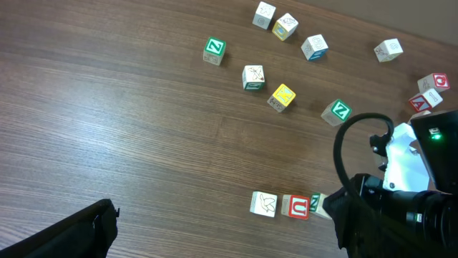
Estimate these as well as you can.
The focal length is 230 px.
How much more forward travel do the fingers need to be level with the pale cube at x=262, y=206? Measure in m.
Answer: Approximately 0.176 m.
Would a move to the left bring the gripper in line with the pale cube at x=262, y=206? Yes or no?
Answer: no
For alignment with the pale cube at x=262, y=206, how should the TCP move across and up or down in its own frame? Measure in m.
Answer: Right 0.048 m / down 0.170 m.
